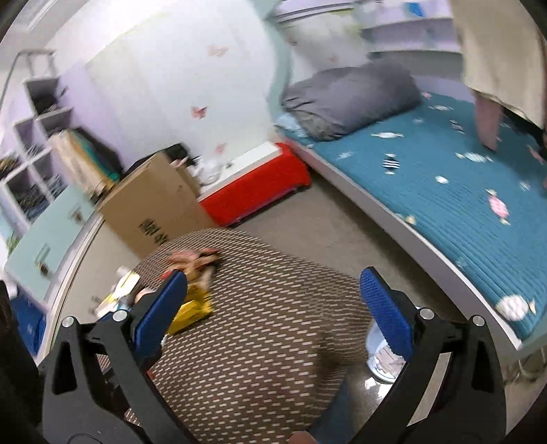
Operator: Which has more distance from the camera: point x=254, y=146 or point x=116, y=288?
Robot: point x=254, y=146
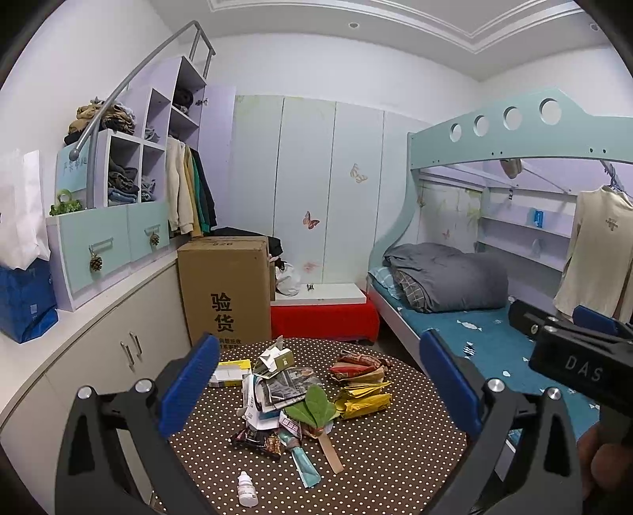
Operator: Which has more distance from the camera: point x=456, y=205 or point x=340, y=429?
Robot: point x=456, y=205
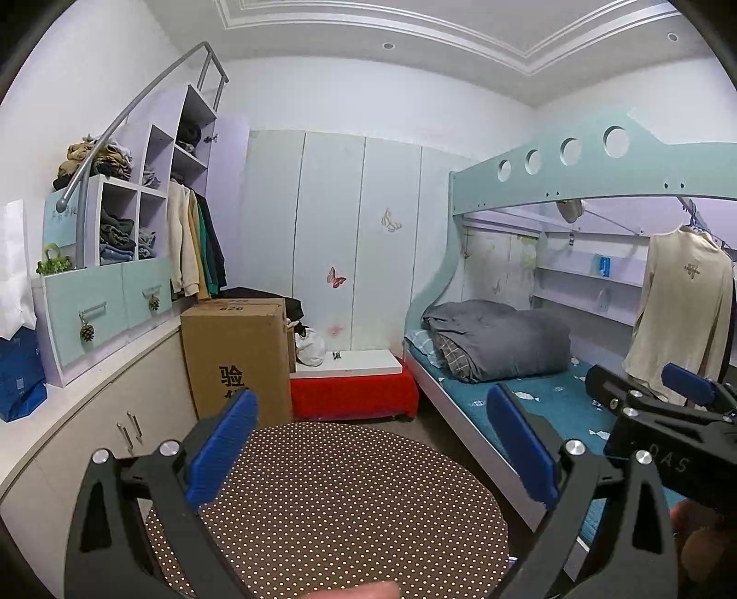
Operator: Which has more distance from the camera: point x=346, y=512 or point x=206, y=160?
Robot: point x=206, y=160
